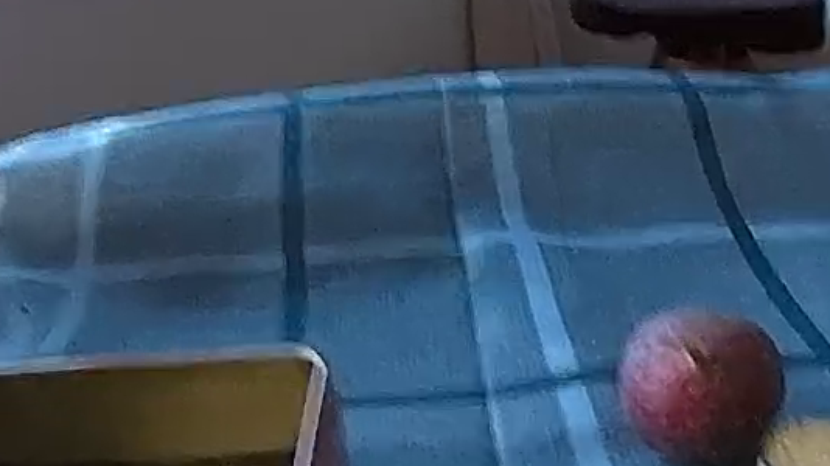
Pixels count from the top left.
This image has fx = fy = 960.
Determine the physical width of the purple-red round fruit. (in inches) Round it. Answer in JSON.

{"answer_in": 2}

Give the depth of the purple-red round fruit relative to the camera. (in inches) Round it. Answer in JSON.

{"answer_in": 11}

